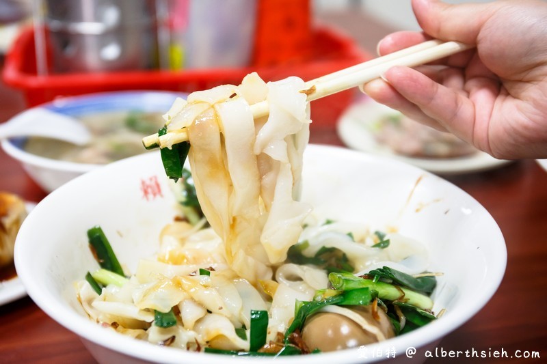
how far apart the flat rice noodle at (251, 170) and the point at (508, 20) 11.3 cm
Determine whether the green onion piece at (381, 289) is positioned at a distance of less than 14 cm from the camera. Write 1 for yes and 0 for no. 0
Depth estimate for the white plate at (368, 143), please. 49.5 cm
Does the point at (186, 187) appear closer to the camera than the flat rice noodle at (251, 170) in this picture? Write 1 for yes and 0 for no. 0
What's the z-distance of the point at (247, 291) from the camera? 30.6 cm
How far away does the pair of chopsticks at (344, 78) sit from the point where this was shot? 30.6 cm
